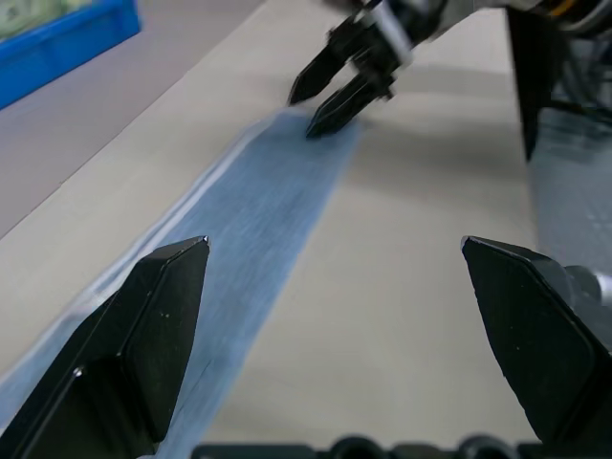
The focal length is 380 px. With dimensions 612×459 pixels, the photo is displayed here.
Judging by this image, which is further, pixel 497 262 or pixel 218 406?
pixel 218 406

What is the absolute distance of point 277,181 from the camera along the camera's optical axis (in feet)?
1.052

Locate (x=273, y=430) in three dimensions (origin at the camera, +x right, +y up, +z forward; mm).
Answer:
(-17, -103, 193)

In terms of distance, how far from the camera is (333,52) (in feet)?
1.154

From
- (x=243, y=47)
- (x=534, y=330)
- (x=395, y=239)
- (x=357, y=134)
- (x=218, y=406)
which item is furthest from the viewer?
(x=243, y=47)

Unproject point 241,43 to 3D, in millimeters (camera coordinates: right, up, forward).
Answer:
(-91, 268, 526)

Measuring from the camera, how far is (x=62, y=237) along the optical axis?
0.287 meters

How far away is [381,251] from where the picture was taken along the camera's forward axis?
0.881ft

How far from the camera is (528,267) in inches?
2.94

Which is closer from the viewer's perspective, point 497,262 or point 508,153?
point 497,262

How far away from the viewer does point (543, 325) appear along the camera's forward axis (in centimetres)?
6.9

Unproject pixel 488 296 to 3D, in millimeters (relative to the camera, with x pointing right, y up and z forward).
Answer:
(44, -16, 90)

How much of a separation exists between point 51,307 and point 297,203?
0.610 feet

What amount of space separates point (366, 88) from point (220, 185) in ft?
0.509

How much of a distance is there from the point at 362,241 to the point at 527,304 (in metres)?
0.200

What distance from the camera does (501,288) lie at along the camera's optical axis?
0.278 feet

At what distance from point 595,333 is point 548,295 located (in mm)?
11

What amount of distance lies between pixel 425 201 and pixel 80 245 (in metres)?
0.268

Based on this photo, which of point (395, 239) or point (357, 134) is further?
point (357, 134)

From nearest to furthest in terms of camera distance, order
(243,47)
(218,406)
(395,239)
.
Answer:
(218,406)
(395,239)
(243,47)

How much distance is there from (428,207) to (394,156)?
0.067 meters

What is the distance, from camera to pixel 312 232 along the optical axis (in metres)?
0.282

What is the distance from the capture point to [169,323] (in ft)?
0.240
